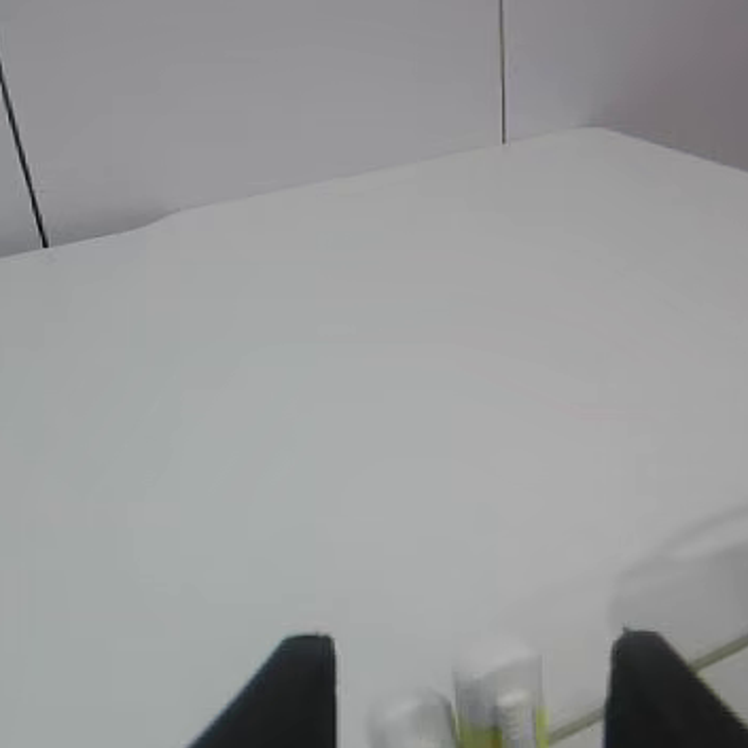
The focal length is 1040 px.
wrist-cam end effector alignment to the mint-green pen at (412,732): left: 0.4 in / down: 1.5 in
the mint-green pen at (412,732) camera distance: 7.0 in
